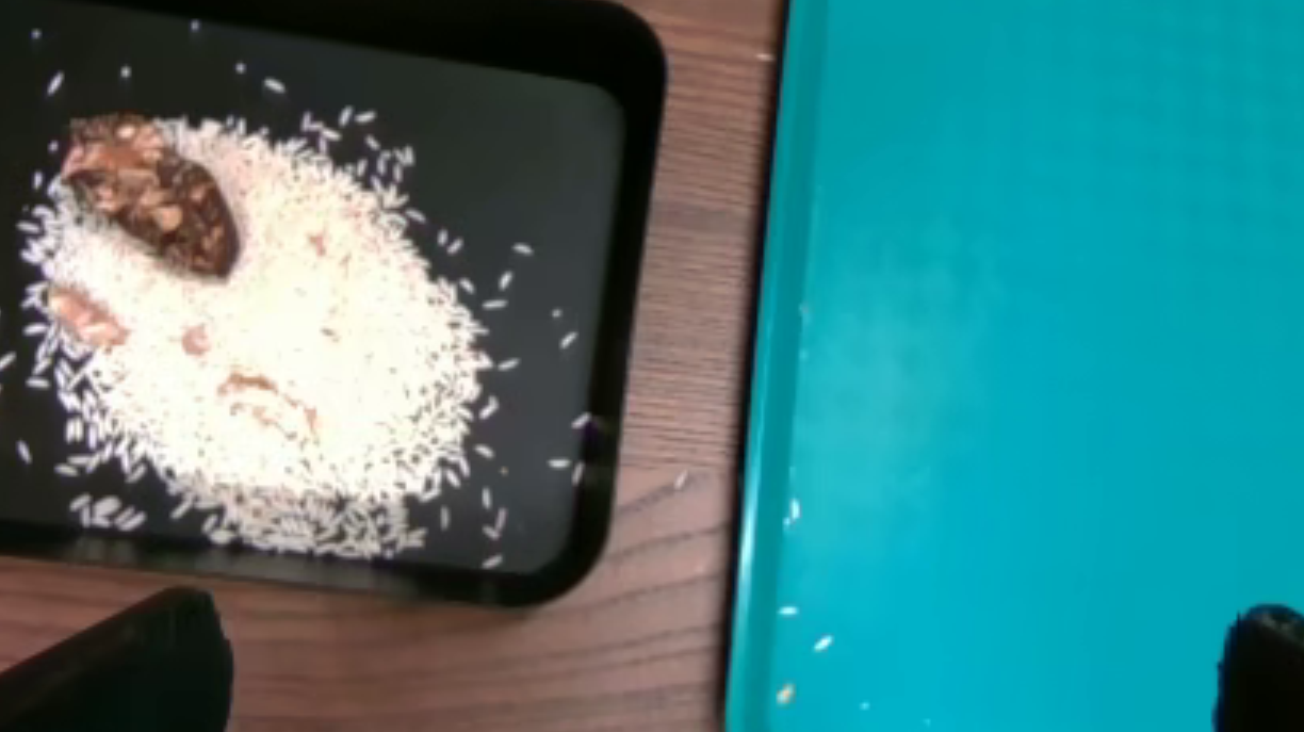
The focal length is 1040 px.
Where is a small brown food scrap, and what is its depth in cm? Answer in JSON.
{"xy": [139, 183], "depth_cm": 30.3}
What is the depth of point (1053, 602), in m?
0.337
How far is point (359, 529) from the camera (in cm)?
30.7
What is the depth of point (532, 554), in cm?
31.3
